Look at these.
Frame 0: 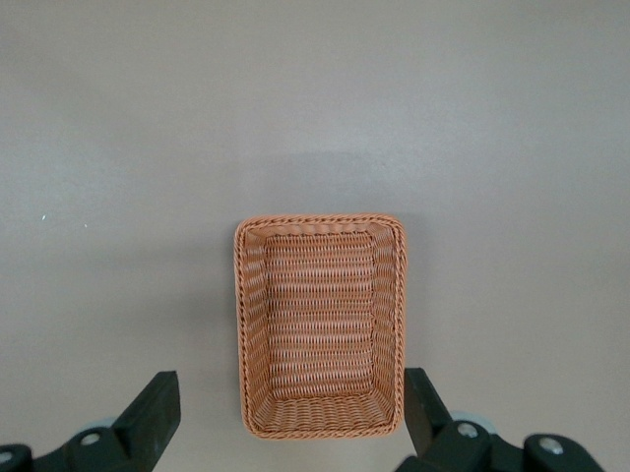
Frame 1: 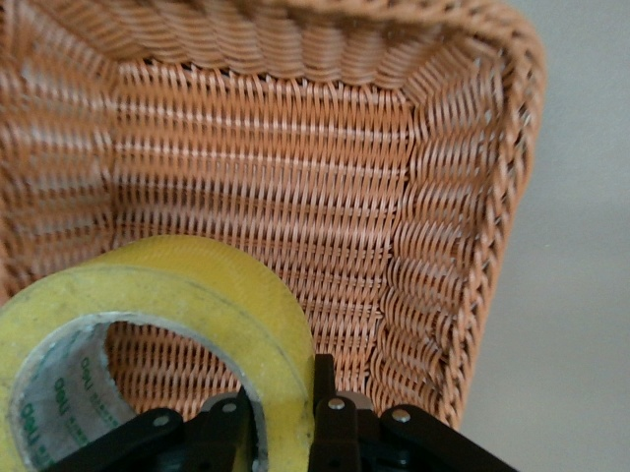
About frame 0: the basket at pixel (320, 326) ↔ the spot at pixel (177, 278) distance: 239 millimeters
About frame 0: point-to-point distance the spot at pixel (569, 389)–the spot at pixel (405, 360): 281 millimeters
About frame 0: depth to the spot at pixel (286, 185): 585 millimeters
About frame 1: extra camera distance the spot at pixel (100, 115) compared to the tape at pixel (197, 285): 91 millimeters
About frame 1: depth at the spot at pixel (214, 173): 217 millimeters
